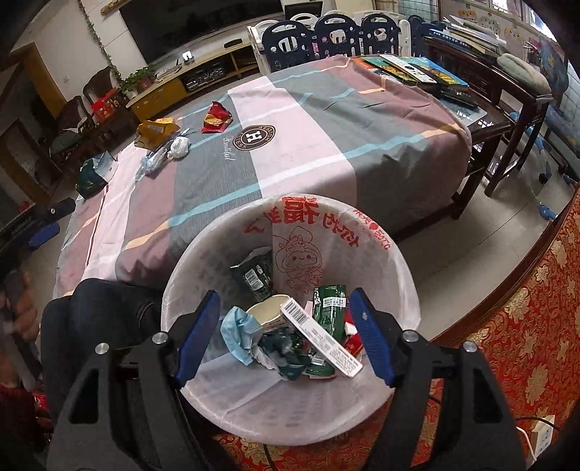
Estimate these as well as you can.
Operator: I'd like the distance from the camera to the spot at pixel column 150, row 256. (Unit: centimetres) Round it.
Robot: ~30 cm
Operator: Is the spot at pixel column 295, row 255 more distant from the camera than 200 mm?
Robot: yes
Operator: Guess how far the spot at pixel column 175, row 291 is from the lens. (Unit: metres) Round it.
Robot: ~0.25 m
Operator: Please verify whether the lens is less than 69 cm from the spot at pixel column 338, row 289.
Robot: yes
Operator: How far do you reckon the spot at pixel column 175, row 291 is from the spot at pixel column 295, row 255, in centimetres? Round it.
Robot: ~18 cm
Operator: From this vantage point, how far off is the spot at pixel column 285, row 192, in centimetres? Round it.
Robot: ~30 cm
